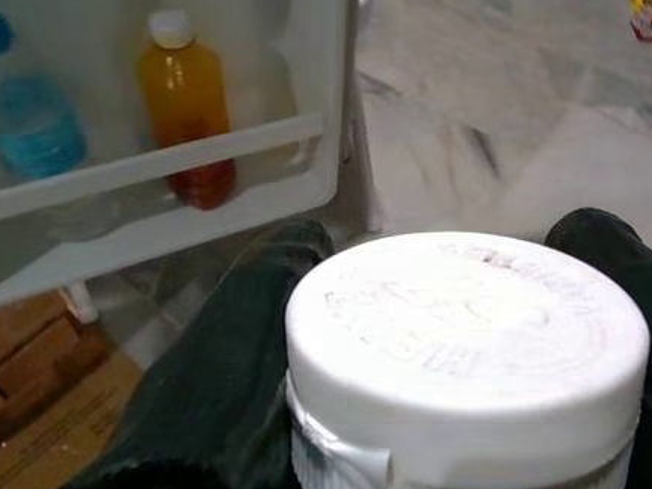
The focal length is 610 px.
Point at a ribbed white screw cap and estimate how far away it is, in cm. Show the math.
Position in the image: (468, 343)
Edge pixels: (287, 400), (640, 400)
Apparent size = 640 - 287 = 353 px
Physical size ~ 3.4 cm
Distance from the camera = focal length * physical size / apparent size = 610 * 3.4 / 353 = 5.9 cm
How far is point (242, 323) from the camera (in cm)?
6.4
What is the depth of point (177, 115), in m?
0.475
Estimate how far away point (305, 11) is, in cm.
46.8
